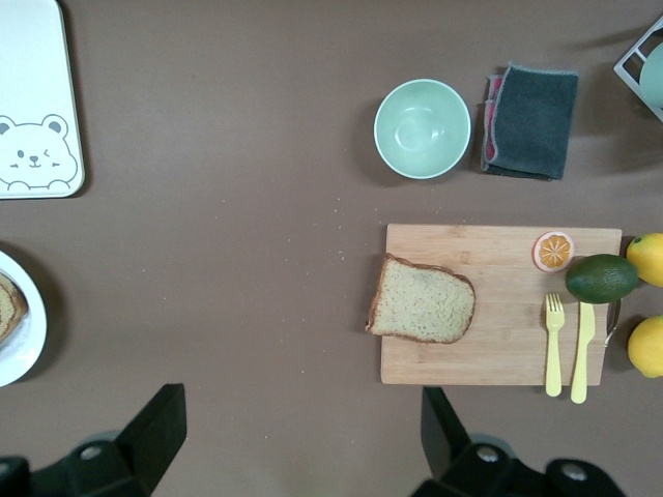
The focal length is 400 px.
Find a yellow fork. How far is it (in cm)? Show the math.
Position in the image: (553, 344)
Endpoints: (554, 294), (554, 396)
Apparent span = 396 - 294 = 102 px
True span: about 15.6 cm
Distance from the camera = focal length * true span / apparent span = 400 * 15.6 / 102 = 61.2 cm
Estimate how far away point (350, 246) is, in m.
0.578
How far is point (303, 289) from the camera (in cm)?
58.8
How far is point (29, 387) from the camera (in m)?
0.614
